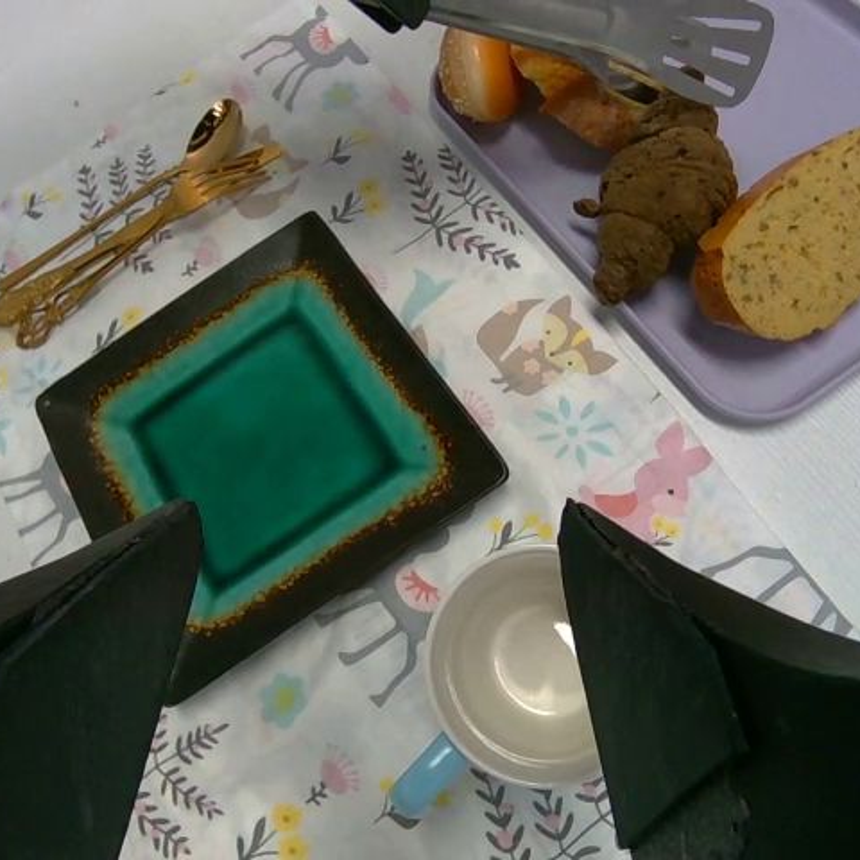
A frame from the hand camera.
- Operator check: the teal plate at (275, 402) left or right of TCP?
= left
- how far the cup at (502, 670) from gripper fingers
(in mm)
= 152
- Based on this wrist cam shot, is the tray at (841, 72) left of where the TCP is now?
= Nope
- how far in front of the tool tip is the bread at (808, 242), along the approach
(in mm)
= 200
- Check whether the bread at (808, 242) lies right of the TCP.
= Yep
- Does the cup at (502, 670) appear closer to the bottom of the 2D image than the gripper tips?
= Yep
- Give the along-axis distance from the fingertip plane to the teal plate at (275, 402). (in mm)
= 188
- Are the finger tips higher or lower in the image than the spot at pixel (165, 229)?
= Lower
